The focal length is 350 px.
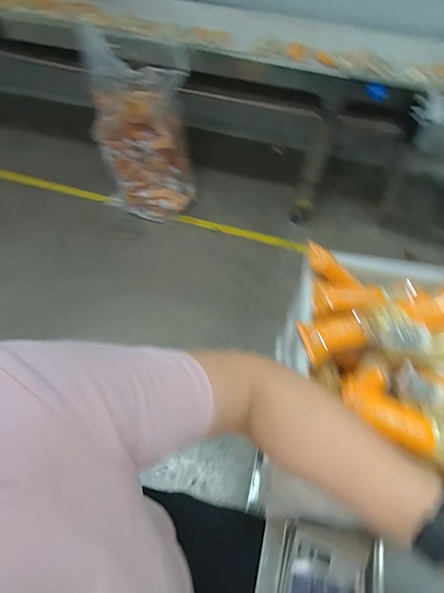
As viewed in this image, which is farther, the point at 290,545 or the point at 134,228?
the point at 134,228

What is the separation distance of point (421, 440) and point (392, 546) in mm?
269

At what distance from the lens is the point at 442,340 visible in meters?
0.371

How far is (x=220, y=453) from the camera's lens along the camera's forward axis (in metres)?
1.106

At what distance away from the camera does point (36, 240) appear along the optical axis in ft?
4.701

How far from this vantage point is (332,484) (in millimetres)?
308

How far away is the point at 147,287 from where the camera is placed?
1.526 meters

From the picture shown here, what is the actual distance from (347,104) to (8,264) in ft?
4.863

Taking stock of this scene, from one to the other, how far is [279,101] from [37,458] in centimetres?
148.6

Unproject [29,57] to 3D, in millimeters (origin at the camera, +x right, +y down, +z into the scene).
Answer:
(-791, -982, 1420)

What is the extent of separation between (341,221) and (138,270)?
982mm

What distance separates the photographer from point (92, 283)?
4.888 ft

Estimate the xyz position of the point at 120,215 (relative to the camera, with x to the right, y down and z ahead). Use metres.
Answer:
(-0.500, -0.400, 1.704)

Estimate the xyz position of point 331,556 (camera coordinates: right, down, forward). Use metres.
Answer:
(0.154, 0.364, 0.489)

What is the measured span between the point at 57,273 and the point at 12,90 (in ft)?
4.513

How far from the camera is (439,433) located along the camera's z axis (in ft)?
1.132

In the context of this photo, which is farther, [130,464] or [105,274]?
[105,274]

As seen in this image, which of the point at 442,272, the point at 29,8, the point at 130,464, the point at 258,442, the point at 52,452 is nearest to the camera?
the point at 52,452

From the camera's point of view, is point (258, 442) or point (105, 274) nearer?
point (258, 442)

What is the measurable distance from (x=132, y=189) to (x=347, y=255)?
1.275 metres

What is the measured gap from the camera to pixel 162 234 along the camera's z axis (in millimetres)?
1609

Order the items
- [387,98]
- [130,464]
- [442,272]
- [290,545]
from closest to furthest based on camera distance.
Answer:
[130,464] → [442,272] → [290,545] → [387,98]

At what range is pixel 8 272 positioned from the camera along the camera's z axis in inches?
55.09
